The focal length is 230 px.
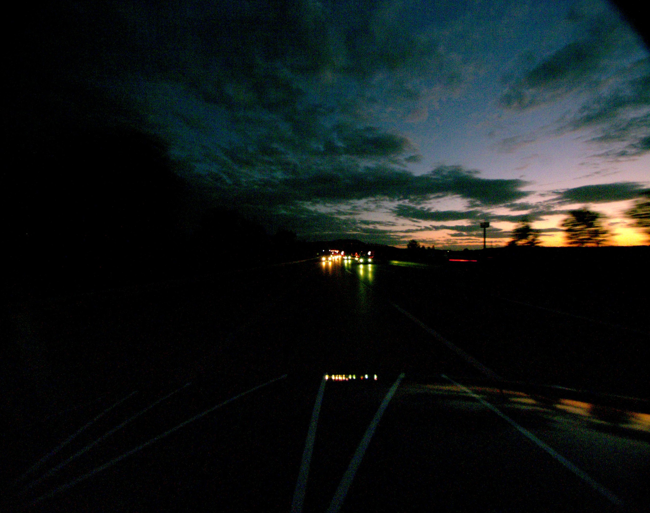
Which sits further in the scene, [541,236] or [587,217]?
[541,236]

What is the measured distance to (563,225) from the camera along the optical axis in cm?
3069

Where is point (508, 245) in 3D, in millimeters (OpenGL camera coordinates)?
(33439, 2474, -41945)

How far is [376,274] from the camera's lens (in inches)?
736

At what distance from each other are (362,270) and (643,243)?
95.3 feet

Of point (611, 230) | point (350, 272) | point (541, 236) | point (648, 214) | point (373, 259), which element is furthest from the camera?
point (373, 259)

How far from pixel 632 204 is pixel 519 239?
46.9ft

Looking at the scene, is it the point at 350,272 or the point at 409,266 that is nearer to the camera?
the point at 350,272

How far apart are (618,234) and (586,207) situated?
174 inches

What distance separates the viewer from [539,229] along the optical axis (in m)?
37.1

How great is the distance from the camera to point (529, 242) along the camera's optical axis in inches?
1519

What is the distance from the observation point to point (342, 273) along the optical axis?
20.9 meters

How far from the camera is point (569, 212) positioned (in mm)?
29976

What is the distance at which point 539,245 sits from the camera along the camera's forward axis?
116 feet

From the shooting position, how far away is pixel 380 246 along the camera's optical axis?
59983mm

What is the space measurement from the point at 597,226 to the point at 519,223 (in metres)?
9.84

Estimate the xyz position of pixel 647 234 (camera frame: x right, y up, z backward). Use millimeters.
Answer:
(32005, 2485, -22775)

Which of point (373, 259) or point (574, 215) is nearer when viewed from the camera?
point (574, 215)

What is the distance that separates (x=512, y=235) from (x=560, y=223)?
28.6ft

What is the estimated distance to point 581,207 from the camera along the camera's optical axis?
96.5 feet

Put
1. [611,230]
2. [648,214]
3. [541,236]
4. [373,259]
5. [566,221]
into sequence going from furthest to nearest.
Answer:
[373,259] > [541,236] > [566,221] > [611,230] > [648,214]

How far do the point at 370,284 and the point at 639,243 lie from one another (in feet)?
109

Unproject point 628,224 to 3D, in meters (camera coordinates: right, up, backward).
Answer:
(31.89, 3.61, -24.11)
